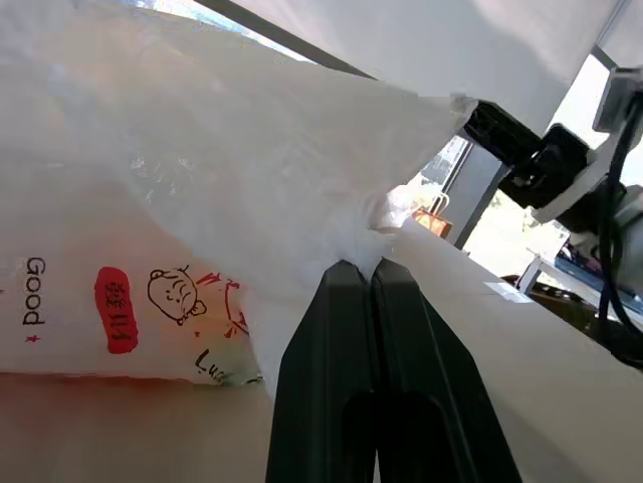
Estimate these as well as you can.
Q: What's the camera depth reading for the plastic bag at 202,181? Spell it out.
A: Twelve centimetres
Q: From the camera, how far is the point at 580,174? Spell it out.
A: Twenty-five centimetres
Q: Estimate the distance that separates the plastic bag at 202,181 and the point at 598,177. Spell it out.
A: Twenty-four centimetres
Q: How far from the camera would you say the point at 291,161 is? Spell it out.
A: Eleven centimetres
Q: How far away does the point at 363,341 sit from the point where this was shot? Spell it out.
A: Seven centimetres
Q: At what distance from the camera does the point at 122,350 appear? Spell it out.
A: Sixteen centimetres
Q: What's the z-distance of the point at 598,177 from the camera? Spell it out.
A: Twenty-four centimetres
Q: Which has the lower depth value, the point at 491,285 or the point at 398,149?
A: The point at 398,149
